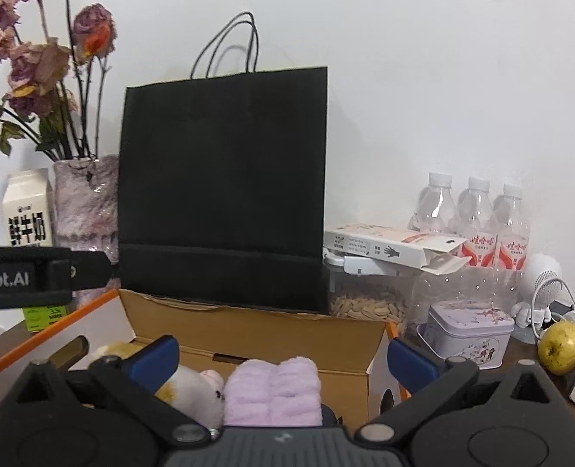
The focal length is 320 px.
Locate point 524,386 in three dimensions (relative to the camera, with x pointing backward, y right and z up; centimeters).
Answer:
(-6.5, 6.9, -4.2)

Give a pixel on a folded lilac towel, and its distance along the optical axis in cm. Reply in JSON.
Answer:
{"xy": [273, 396], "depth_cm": 16.2}

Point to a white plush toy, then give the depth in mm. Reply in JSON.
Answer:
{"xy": [193, 392], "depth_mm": 202}

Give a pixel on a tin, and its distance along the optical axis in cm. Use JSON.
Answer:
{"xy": [472, 334], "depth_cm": 30.5}

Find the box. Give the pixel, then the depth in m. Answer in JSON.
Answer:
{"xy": [284, 336], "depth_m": 0.326}

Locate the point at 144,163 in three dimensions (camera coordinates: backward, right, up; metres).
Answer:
(-0.346, -0.167, 0.085)

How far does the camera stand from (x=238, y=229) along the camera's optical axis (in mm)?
341

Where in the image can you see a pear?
(562,347)

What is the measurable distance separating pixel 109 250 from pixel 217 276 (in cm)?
15.7

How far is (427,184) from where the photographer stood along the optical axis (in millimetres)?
421

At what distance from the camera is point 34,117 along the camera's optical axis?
0.355 meters

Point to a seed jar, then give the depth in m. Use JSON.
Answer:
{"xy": [370, 306], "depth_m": 0.354}

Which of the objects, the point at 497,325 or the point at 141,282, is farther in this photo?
the point at 141,282

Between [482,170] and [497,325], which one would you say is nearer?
[497,325]

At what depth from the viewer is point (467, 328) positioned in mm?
306

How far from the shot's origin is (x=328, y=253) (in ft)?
1.144

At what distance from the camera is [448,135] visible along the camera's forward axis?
40.1 cm

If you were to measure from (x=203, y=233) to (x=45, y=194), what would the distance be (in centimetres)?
24.1

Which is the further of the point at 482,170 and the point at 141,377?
the point at 482,170

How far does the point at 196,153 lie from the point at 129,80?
9.77 inches

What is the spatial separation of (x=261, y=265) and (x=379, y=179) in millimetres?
207

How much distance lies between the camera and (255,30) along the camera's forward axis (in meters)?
0.397

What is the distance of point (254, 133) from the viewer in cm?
32.1
